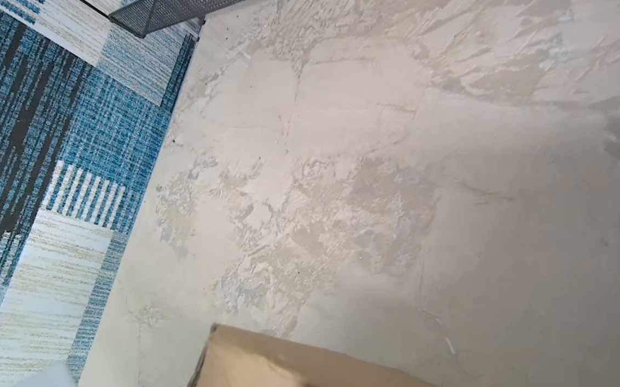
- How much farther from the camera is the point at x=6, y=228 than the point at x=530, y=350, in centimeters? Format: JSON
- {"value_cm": 27.8}
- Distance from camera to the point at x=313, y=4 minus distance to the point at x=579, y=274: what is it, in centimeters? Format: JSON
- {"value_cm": 22.3}
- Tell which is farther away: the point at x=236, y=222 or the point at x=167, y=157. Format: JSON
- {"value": "point at x=167, y=157"}
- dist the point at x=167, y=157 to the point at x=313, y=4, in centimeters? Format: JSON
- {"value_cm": 27.3}
